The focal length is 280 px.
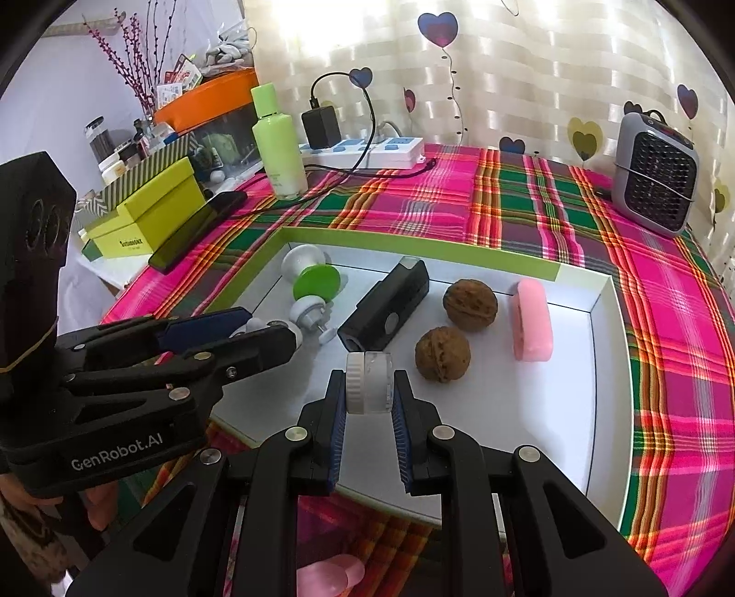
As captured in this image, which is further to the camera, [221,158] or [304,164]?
[221,158]

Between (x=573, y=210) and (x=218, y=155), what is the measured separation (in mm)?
599

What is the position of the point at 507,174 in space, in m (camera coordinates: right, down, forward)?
(0.181, -0.171, 0.298)

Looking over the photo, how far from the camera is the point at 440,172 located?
1.037 feet

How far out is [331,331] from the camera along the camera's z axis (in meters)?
0.176

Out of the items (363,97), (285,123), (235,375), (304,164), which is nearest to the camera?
(235,375)

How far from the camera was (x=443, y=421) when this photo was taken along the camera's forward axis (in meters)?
0.129

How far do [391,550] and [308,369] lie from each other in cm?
11.1

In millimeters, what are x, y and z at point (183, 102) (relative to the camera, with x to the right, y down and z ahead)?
(-346, -393, 343)

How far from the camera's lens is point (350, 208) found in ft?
0.920

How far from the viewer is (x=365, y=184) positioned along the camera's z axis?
31.5 cm

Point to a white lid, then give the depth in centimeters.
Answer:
(368,384), 10.6 centimeters

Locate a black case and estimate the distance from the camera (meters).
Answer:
[386, 309], 0.150 meters

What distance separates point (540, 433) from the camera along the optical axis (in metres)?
0.112

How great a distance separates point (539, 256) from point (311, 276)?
6.76 inches

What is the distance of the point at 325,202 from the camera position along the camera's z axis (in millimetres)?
301

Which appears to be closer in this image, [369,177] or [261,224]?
[261,224]

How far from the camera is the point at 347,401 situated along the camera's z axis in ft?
0.347

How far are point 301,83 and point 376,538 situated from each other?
65.3cm

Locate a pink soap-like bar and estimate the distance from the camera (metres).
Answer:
[532, 326], 0.129 metres
